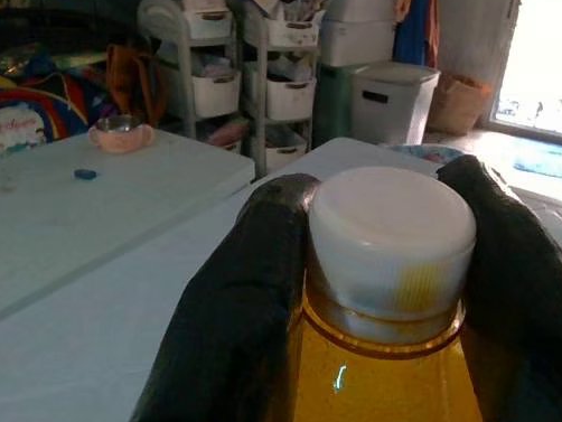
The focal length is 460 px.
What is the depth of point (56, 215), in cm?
87.3
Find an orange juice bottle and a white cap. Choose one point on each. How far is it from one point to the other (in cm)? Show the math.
Orange juice bottle: at (375, 331), depth ≈ 7.1 cm
White cap: at (392, 231), depth ≈ 6.7 cm
Offset across the image ≈ 1.7 cm
Depth offset = 7.1 - 6.7 = 0.4 cm
Total distance = sqrt(offset across the image^2 + depth offset^2) = sqrt(1.7^2 + 0.4^2) = 1.7 cm
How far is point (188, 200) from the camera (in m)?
0.951
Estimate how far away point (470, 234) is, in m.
0.070
